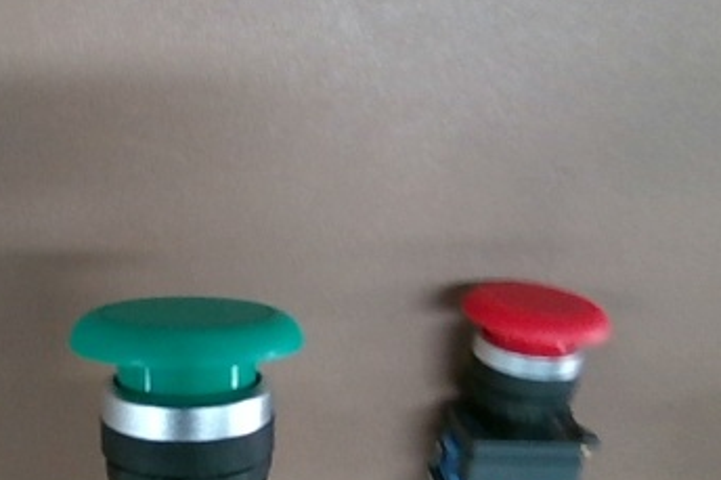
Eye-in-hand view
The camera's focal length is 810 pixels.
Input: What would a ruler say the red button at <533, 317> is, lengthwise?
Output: ~0.037 m
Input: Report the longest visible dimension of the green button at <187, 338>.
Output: ~0.038 m
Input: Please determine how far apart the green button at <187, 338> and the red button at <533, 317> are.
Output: ~0.121 m
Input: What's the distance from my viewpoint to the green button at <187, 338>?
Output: ~0.128 m
